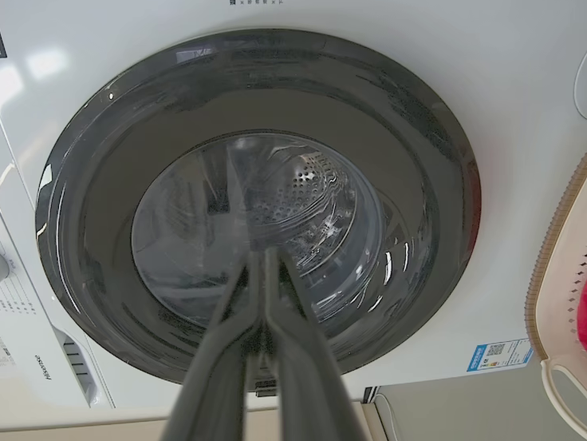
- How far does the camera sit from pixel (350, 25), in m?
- Close to 0.350 metres.
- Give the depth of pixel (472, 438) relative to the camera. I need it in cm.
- 97.1 centimetres or so.
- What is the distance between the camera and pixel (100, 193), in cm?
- 37.4 centimetres from the camera.
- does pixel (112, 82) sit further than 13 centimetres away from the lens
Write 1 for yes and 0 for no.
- 1
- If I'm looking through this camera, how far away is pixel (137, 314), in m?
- Estimated at 0.488 metres.
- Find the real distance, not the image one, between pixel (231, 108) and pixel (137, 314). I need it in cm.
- ~29.8 centimetres
